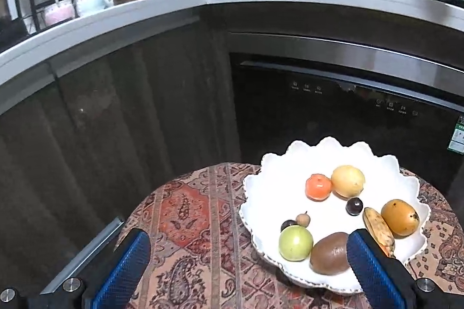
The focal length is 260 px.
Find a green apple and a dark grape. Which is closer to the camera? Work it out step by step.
Green apple: at (294, 239), depth ≈ 33.2 cm
Dark grape: at (353, 207), depth ≈ 39.6 cm
Depths: 33.2 < 39.6
Closer: green apple
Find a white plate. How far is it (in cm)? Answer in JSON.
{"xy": [276, 193], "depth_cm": 43.0}
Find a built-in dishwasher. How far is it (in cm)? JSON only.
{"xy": [415, 109], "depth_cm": 45.1}
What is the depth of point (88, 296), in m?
0.063
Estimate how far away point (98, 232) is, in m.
0.465
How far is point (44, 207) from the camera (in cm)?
34.1
